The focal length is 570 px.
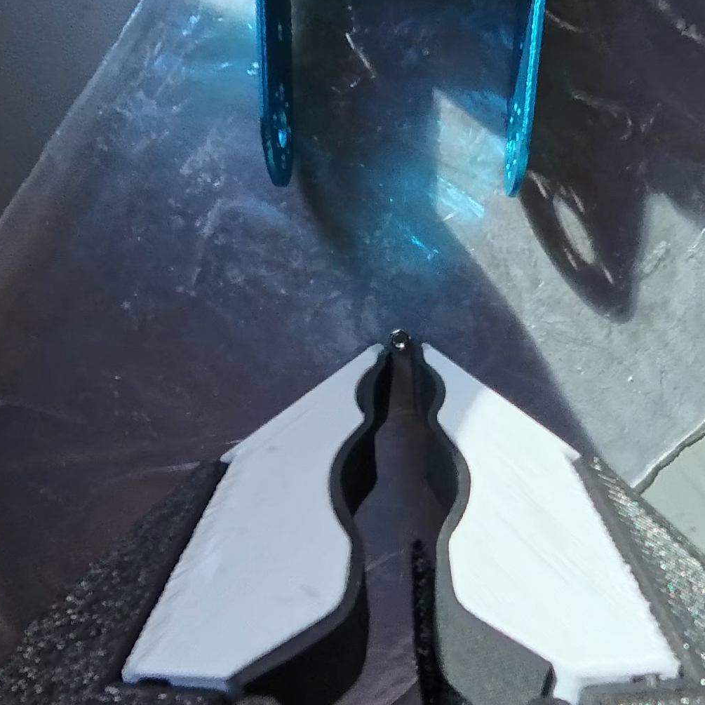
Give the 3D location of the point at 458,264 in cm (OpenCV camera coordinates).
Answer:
(2.9, -2.2, 14.9)

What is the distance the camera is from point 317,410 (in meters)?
0.107

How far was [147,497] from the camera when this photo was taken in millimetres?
172

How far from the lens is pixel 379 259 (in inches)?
5.96

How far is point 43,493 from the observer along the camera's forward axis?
0.574ft

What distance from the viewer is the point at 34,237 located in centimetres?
16.0

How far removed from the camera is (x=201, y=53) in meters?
0.146

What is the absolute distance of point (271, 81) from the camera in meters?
0.128

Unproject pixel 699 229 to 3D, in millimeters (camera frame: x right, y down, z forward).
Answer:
(90, -31, 141)

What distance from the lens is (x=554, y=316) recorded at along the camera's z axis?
14.9 cm

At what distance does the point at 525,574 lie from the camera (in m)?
0.070
